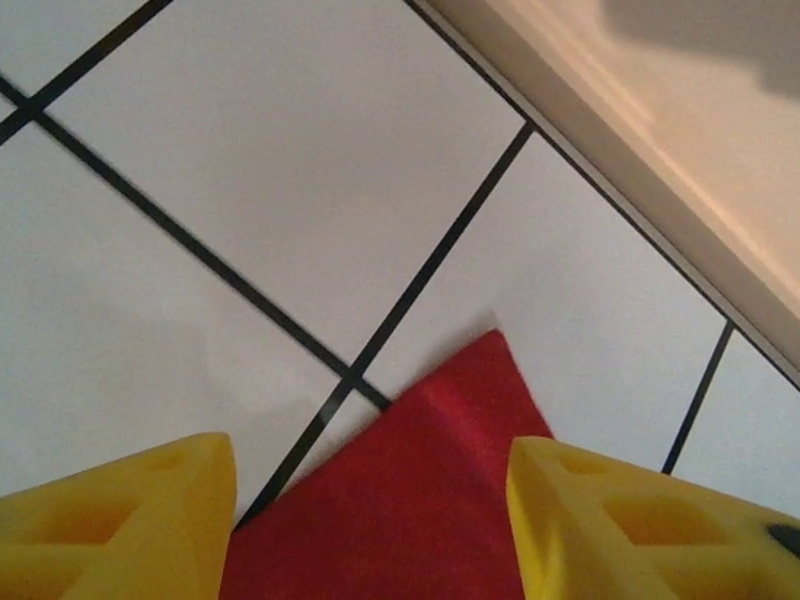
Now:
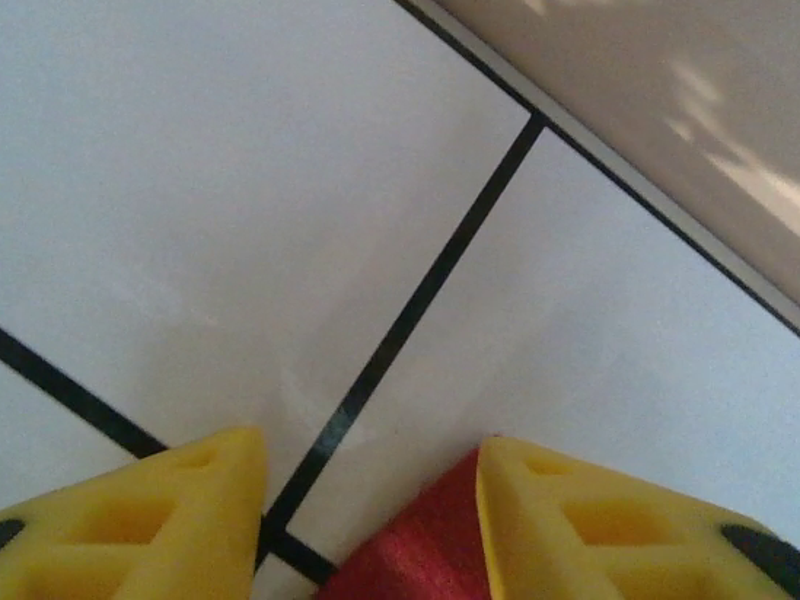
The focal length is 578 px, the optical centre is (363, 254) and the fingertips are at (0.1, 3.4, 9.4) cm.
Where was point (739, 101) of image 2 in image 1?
[663, 124]
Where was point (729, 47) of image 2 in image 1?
[655, 84]
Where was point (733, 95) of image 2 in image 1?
[659, 118]
